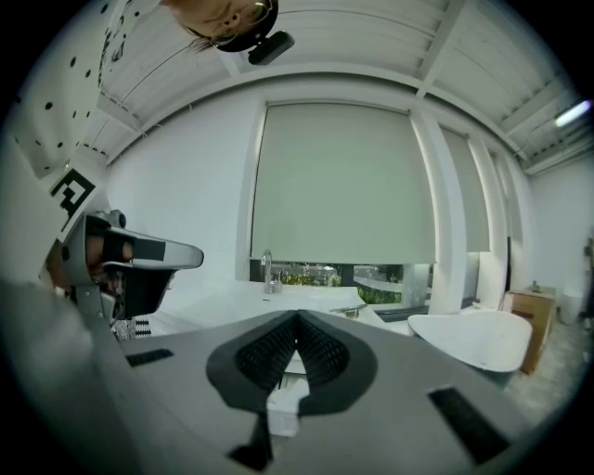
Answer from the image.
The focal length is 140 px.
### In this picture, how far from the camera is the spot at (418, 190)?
36.3 in

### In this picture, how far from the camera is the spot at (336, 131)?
40.1 in

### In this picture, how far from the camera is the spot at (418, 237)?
35.9 in

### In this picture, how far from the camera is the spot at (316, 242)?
39.3 in

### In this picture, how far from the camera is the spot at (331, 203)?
39.3 in

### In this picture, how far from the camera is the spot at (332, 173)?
39.6 in

